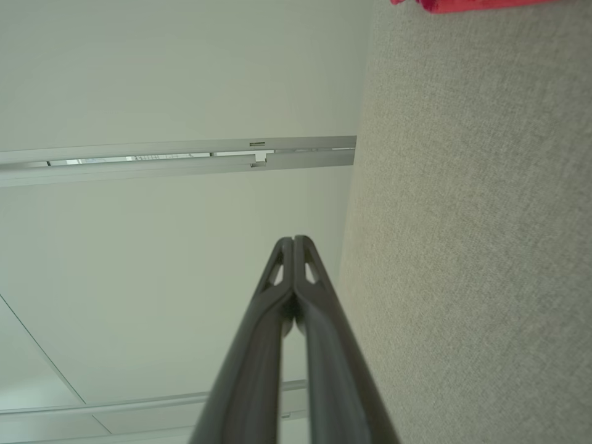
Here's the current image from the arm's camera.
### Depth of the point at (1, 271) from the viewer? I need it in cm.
The depth is 65.0 centimetres.

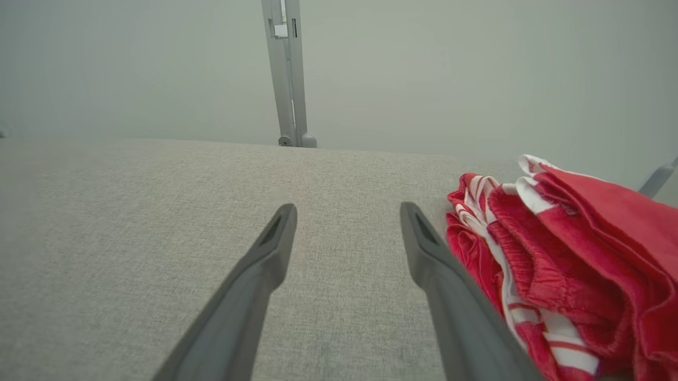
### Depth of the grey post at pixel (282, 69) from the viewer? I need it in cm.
The depth is 56.7 centimetres.

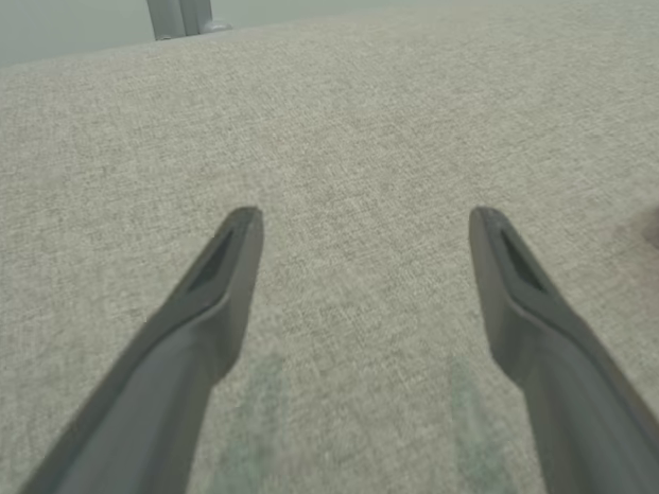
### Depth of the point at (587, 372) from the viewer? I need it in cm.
The depth is 7.2 centimetres.

